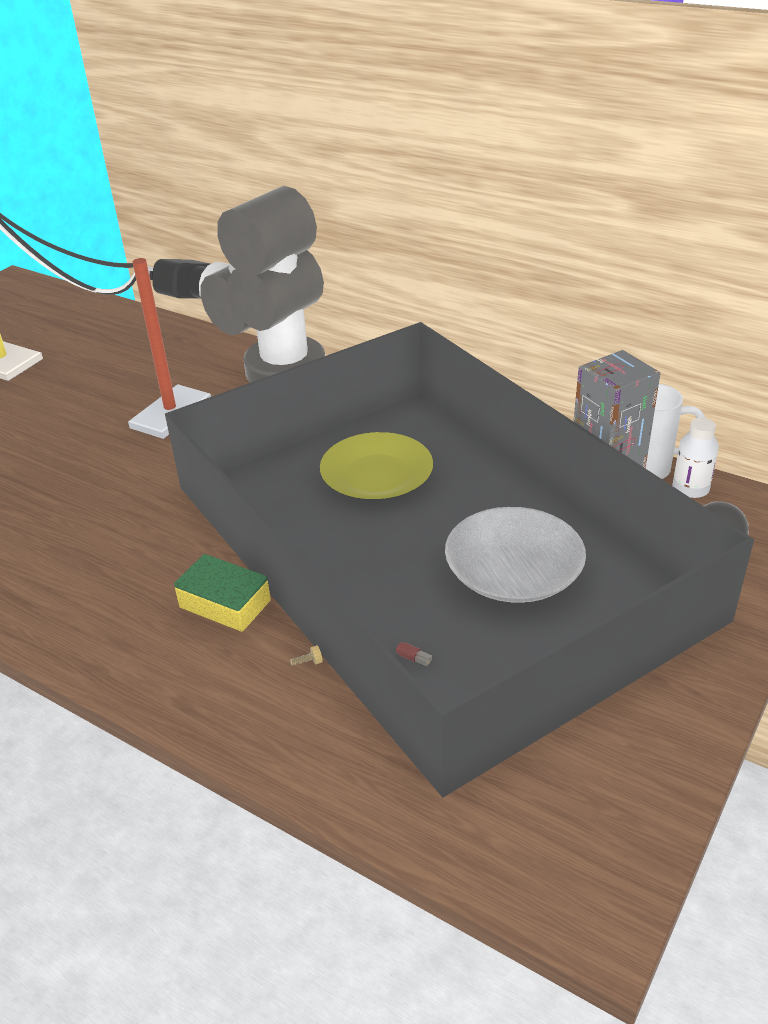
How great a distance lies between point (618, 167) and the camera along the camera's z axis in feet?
4.80

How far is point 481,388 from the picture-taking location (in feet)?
4.39

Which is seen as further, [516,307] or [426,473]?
[516,307]

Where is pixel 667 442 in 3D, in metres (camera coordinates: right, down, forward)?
(0.365, -0.089, 1.262)

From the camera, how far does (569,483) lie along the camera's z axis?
1248 mm

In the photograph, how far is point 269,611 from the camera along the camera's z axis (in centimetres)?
113.4

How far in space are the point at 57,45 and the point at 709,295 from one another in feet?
8.24

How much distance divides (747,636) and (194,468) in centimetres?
68.2

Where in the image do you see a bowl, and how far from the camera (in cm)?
(515, 554), 118.4 cm

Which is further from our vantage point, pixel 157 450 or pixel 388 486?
pixel 157 450

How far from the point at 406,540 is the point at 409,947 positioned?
35.11 inches

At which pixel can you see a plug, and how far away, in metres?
[413, 653], 1.053 metres

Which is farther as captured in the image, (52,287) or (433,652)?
(52,287)

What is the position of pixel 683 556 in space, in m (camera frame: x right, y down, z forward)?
(0.340, 0.051, 1.114)

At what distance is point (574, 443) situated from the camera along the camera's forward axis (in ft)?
3.96

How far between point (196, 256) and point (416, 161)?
24.06 inches

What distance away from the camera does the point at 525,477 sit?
130.9cm

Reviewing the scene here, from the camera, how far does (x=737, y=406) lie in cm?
157.5

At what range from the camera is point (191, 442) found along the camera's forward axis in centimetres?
119.8
